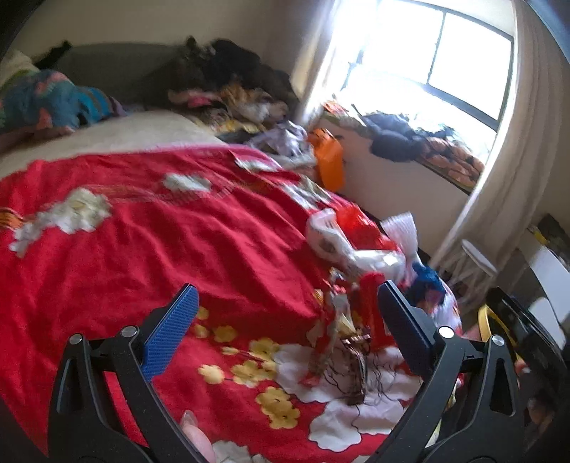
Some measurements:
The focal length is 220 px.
Measured from the camera, the closer of the point at (112, 153) and the point at (379, 68) is the point at (112, 153).
distance from the point at (379, 68) to the point at (396, 260) is roughly 2.59 m
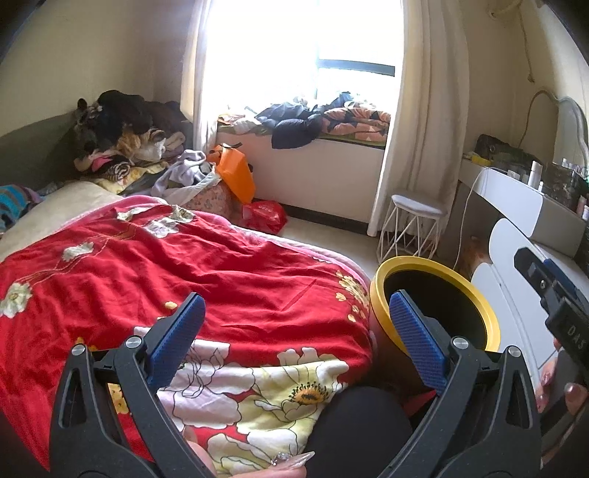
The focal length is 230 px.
Measured from the camera, the closer of the point at (147, 100) and the point at (156, 118) is the point at (156, 118).
distance from the point at (362, 231) to the point at (147, 100) is roughly 2.64 m
